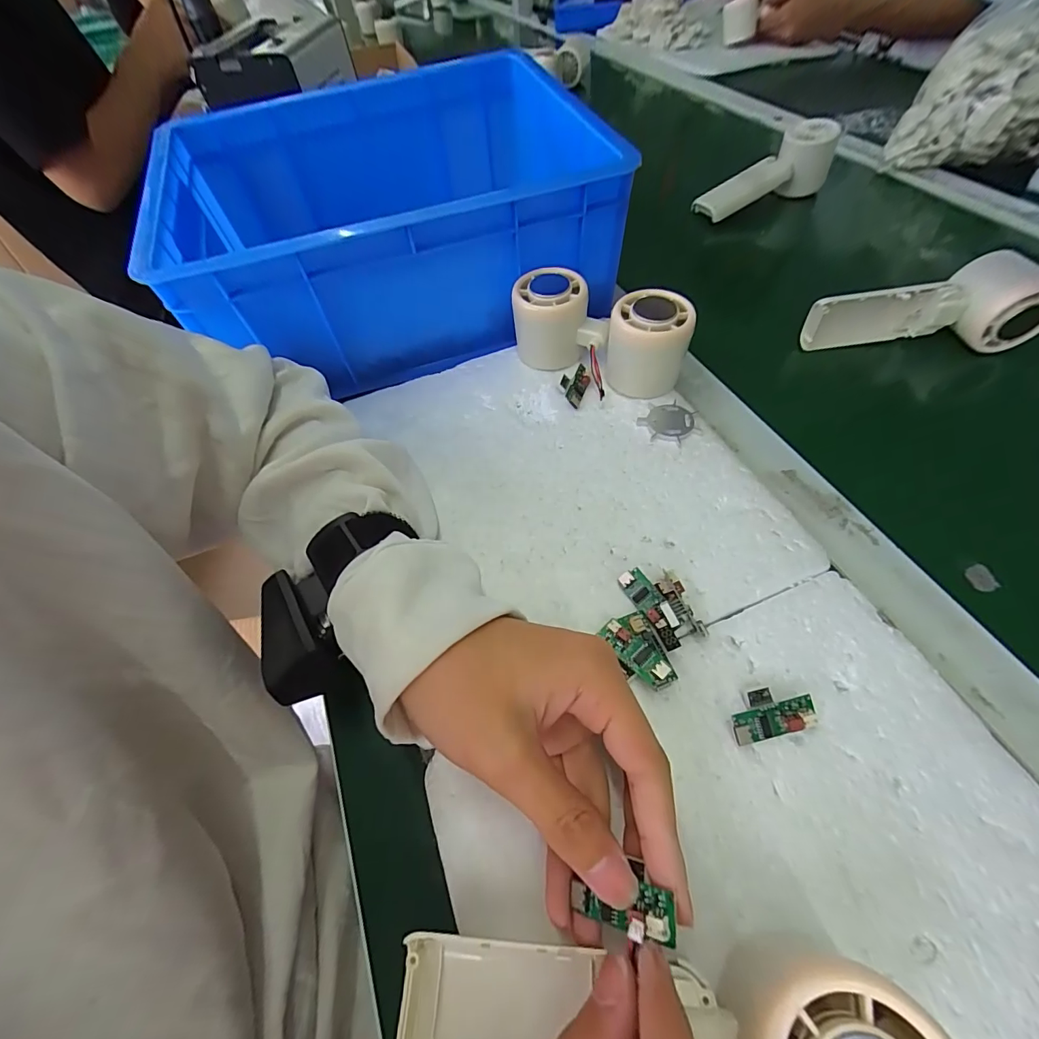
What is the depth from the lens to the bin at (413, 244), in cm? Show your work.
Opposite edges: (132, 275), (639, 166)
Actual size across the line of sight: about 45.2 cm
Size in the image = sqrt((639 - 132)^2 + (275 - 166)^2) = 519 px
Focal length: about 450 px
Distance = focal length * actual size / size in the image = 450 * 45.2 / 519 = 39.2 cm
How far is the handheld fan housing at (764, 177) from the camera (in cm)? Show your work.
Opposite edges: (712, 223), (839, 124)
Actual size across the line of sight: about 18.3 cm
Size in the image = sqrt((839 - 712)^2 + (223 - 124)^2) = 161 px
Distance = focal length * actual size / size in the image = 450 * 18.3 / 161 = 51.1 cm
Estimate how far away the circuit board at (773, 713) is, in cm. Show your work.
Opposite edges: (731, 723), (813, 702)
Actual size across the line of sight: about 3.9 cm
Size in the image = sqrt((813 - 731)^2 + (723 - 702)^2) = 85 px
Distance = focal length * actual size / size in the image = 450 * 3.9 / 85 = 20.6 cm
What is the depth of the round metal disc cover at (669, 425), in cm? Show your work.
Opposite edges: (636, 423), (695, 423)
Actual size across the line of sight: about 4.2 cm
Size in the image = 695 - 636 = 59 px
Distance = focal length * actual size / size in the image = 450 * 4.2 / 59 = 32.0 cm
